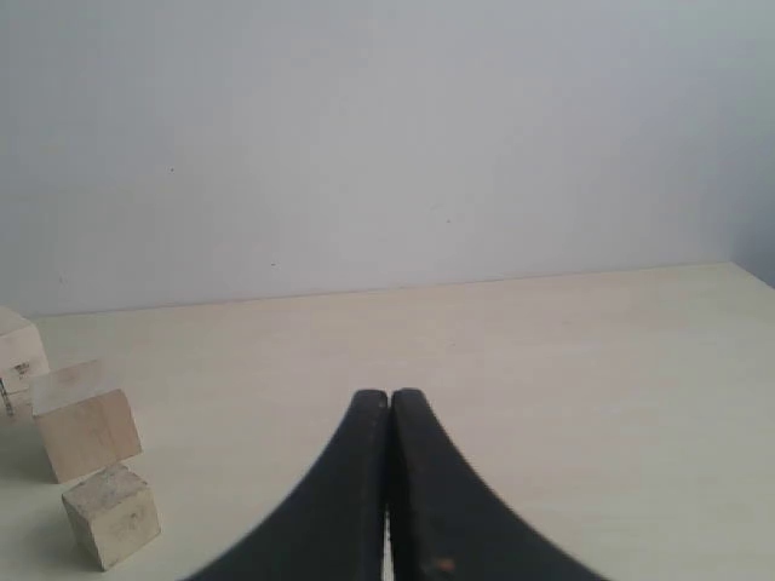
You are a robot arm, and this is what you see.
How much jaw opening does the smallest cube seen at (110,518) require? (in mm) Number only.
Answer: 53
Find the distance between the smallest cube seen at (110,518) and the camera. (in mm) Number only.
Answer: 358
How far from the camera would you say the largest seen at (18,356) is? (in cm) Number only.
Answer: 54.4
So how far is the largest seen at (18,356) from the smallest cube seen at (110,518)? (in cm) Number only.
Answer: 26.0
